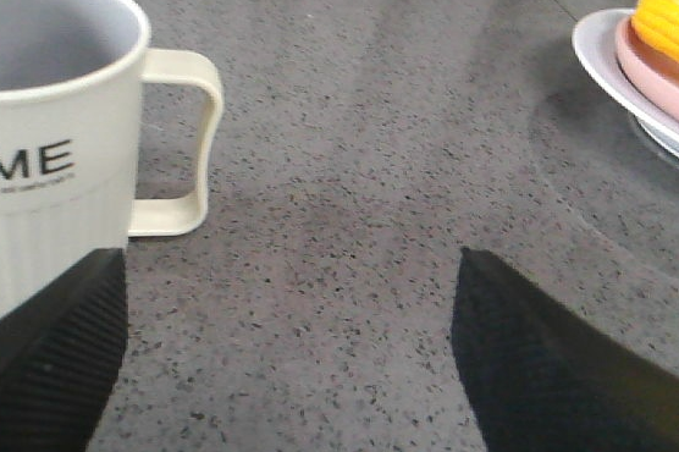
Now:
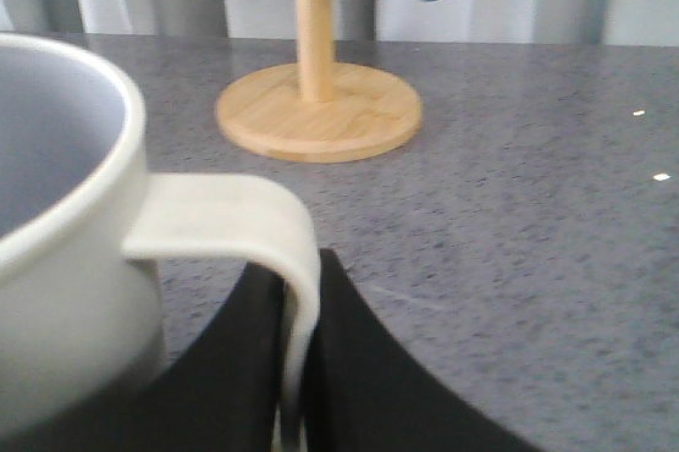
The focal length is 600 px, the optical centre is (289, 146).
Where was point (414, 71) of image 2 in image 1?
out of view
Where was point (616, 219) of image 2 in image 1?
[267, 40]
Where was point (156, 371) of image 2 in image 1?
on the gripper
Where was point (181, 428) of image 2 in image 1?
on the gripper
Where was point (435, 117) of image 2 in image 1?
out of view
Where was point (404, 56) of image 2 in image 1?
out of view
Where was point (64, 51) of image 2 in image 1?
out of view
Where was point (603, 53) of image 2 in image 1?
out of view
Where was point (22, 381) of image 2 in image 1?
out of view
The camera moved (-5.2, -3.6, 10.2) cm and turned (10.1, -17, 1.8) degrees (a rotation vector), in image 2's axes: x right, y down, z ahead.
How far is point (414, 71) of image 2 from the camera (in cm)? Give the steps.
Same point in image 1: out of view, so can't triangulate
Depth by eye ≈ 46.1 cm
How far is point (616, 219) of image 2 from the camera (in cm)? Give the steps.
Same point in image 1: (267, 40)
Lens distortion: small
With the camera's turn undone = (267, 40) rotated by (-10.1, 17, -1.8) degrees = (446, 144)
Shift in x = 446 − 616 = -170 px
Pixels from centre = 446 − 289 = 157 px
Depth = (focal length × move right − pixels from centre × move ahead) ÷ shift = (600 × (-5.2) − 157 × 10.2) ÷ (-170) = (-3120 − 1601.4) ÷ (-170) = -4721.4 ÷ (-170) = 27.8 cm
